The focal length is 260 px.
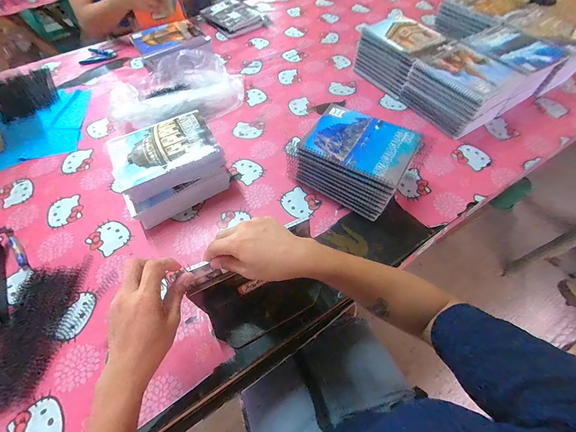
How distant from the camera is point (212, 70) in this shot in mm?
755

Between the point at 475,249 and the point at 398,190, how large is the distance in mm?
1171

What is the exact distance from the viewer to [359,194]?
1.704ft

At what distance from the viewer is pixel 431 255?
1.575m

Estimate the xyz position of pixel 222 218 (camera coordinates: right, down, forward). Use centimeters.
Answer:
(-14.1, 0.5, 57.0)

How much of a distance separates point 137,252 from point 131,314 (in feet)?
0.955

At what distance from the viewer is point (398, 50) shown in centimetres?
69.5

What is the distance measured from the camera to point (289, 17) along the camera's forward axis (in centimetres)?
108.0

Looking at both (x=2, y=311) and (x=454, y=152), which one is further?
(x=454, y=152)

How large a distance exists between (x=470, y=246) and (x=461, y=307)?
1.377m

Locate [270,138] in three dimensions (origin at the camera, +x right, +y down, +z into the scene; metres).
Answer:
(-0.044, -0.202, 0.692)

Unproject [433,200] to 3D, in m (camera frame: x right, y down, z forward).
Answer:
(0.321, -0.034, 0.583)

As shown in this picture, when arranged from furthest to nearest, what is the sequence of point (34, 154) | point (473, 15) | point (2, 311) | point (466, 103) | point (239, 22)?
point (239, 22), point (473, 15), point (34, 154), point (466, 103), point (2, 311)

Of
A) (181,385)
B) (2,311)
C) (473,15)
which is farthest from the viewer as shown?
(473,15)

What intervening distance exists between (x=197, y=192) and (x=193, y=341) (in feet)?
0.963

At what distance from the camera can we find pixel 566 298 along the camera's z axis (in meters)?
1.224

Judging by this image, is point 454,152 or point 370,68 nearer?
point 454,152

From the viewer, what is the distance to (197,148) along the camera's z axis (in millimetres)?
524

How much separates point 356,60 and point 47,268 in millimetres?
934

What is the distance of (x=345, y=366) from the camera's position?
56.9cm

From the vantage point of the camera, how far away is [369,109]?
2.495ft

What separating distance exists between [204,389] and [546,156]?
1.054 meters

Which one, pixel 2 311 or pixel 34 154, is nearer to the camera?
pixel 2 311
